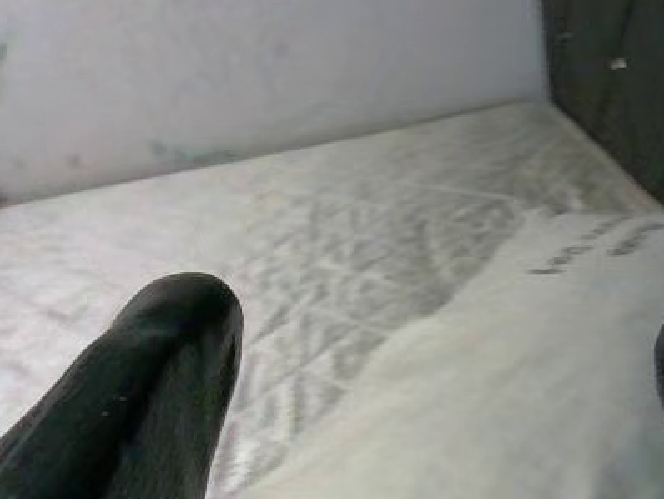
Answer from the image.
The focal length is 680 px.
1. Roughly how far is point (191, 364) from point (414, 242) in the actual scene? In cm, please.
roughly 90.1 centimetres
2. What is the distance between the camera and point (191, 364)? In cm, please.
roughly 8.5 centimetres
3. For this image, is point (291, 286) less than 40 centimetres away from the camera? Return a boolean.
false
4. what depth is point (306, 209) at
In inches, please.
roughly 46.0 inches
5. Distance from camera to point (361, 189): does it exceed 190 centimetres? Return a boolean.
false
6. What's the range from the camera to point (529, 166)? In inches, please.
roughly 44.0 inches
